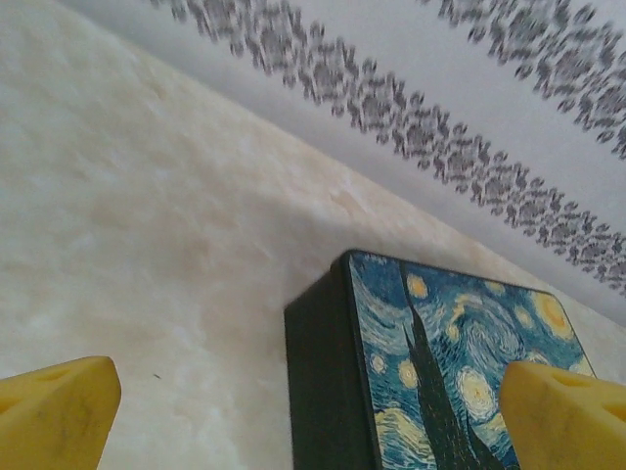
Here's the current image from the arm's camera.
Along the gripper's pointing direction, would the painted box at (401, 347) lie beyond a 5 centimeters advance?
Answer:
Yes.
How far should the hand move laterally to line up with the painted box at (401, 347)? Give it in centimeters. No need to be exact.
Answer:
It comes to 5 centimeters to the right.
